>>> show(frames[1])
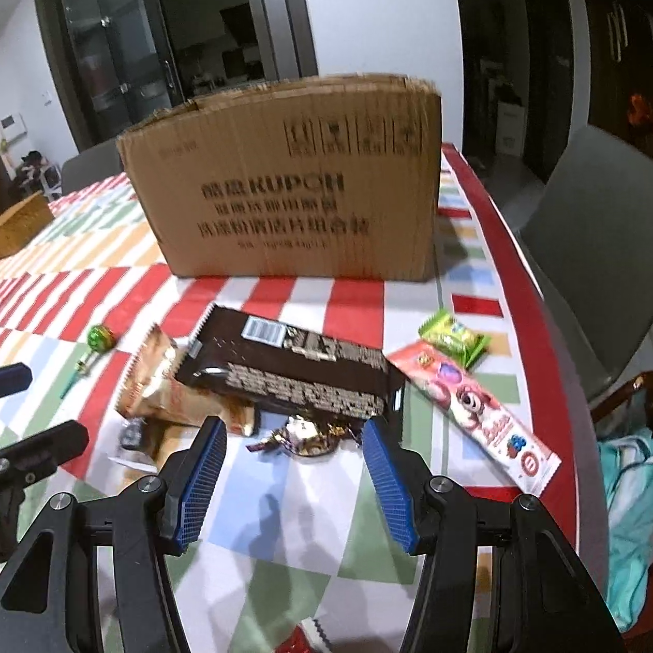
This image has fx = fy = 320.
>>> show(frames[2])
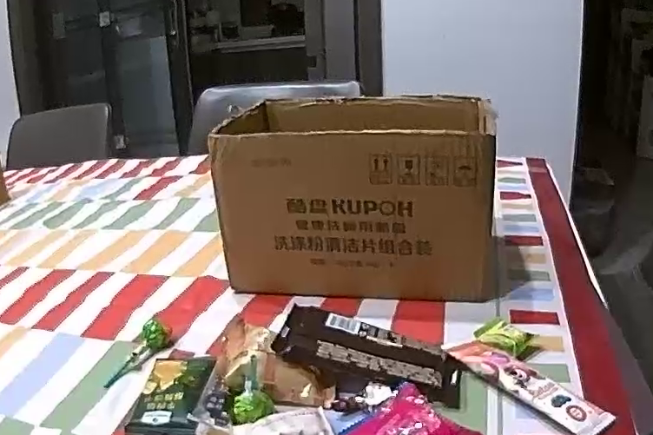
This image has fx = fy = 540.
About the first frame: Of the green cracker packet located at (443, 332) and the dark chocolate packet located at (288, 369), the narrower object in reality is the green cracker packet.
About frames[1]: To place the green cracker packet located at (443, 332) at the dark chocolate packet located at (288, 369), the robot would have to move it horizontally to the left in the image.
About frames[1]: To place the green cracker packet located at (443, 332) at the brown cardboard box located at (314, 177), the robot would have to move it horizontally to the left in the image.
